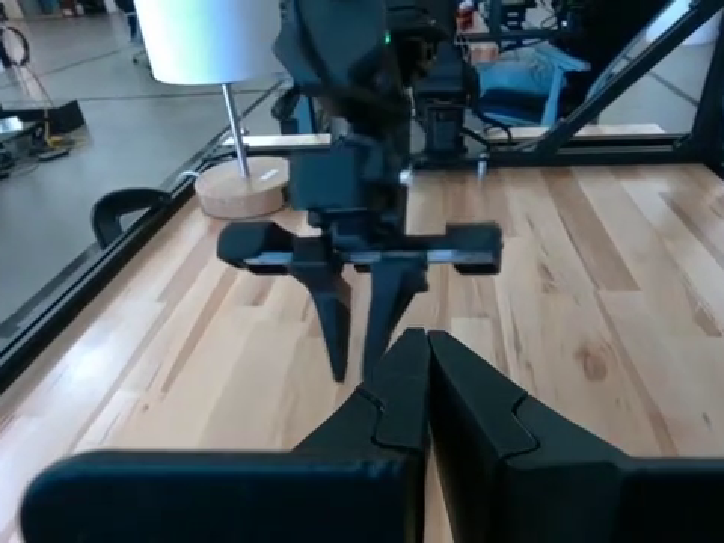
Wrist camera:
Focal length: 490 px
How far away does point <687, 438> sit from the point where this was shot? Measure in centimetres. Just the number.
30.9
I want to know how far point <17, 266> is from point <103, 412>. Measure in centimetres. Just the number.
248.5
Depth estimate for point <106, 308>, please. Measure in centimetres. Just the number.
49.6
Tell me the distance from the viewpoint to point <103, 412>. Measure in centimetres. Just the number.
38.0
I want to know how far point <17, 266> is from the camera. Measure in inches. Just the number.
94.1
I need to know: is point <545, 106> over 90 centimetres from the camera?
yes
